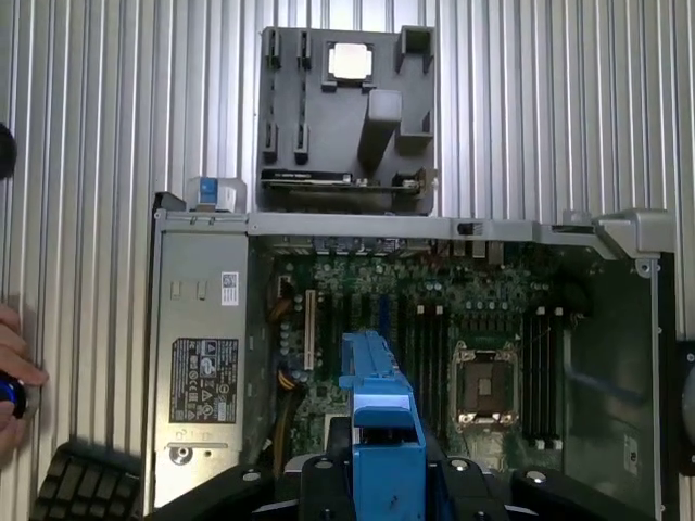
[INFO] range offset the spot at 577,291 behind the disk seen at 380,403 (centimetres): 33.9
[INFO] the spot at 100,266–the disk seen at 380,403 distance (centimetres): 47.1
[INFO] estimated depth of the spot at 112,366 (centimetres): 48.1
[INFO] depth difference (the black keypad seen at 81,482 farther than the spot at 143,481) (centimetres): 12.4
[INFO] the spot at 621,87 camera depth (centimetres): 52.6
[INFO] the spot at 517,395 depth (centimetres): 47.8
